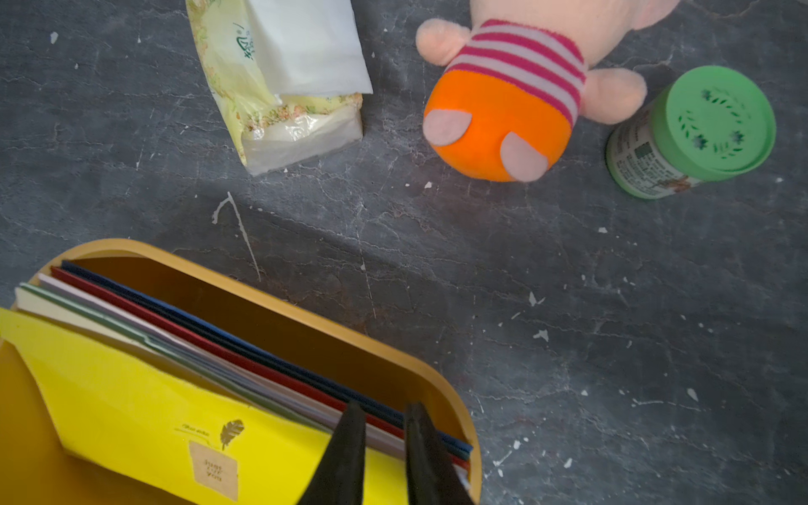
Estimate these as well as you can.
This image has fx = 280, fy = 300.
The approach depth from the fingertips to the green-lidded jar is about 12.6 centimeters.
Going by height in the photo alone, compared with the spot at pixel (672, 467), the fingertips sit higher.
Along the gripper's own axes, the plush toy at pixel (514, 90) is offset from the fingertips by 6.8 centimeters right, 9.3 centimeters up and 11.9 centimeters forward.
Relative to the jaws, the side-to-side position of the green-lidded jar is 19.0 centimeters right.
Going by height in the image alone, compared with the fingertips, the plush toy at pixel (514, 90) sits higher.
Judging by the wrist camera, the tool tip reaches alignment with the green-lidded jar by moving up.
